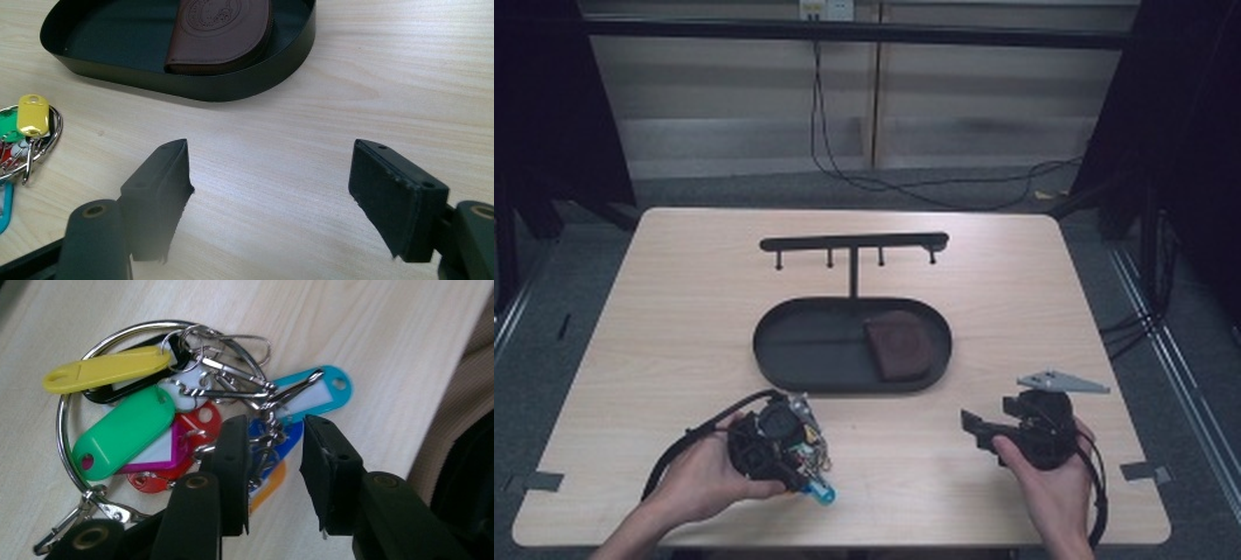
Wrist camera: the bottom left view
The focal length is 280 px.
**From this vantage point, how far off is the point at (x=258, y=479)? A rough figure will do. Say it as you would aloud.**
One hundred fifteen millimetres.

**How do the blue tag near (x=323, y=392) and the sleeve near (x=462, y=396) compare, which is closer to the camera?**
The blue tag.

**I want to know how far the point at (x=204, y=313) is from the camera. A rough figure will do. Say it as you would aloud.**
One hundred twenty-six millimetres.

